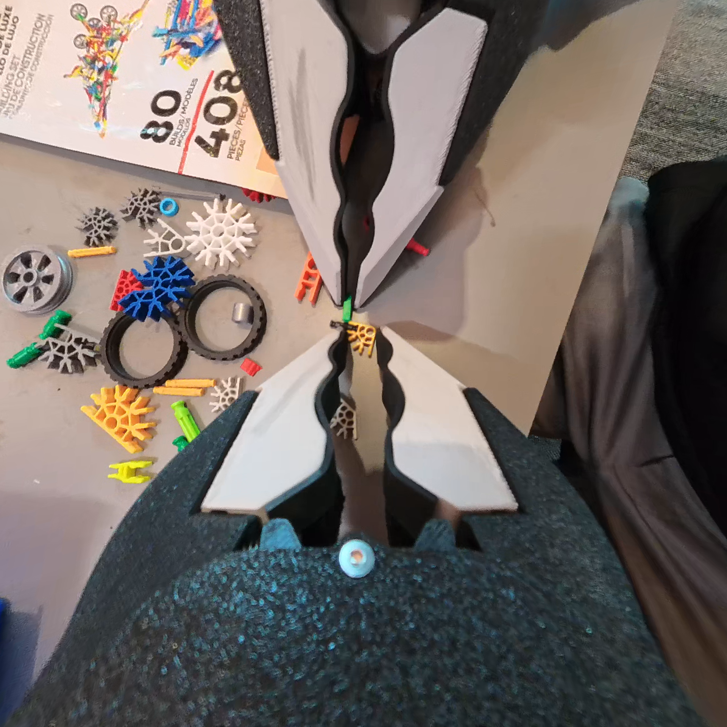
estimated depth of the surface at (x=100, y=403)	15.4 cm.
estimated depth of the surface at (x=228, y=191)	16.9 cm.
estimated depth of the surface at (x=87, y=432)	15.9 cm.
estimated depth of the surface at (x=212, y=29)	17.1 cm.
